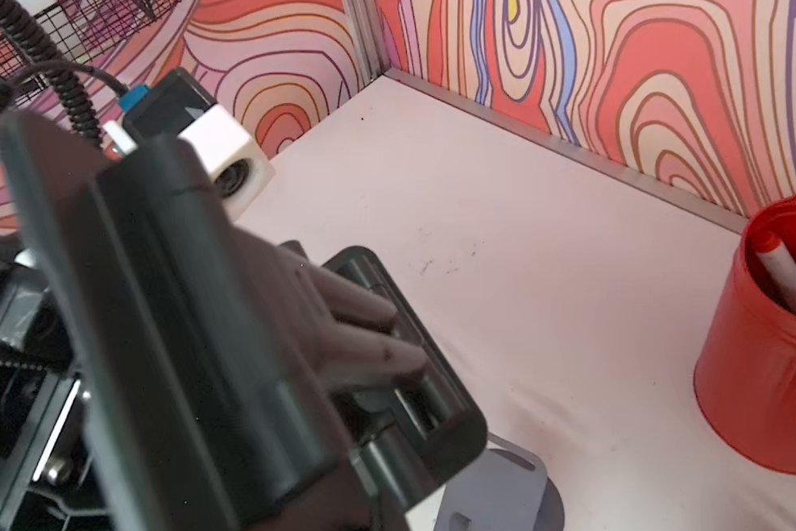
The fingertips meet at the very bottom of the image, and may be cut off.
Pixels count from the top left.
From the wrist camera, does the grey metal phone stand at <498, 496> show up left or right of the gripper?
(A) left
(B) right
B
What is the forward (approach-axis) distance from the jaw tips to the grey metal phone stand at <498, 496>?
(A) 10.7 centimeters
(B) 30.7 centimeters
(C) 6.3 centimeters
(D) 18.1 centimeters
D
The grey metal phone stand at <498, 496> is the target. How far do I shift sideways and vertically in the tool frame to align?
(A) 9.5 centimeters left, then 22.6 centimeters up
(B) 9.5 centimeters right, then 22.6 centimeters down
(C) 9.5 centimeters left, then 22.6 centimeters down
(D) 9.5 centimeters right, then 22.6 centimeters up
B
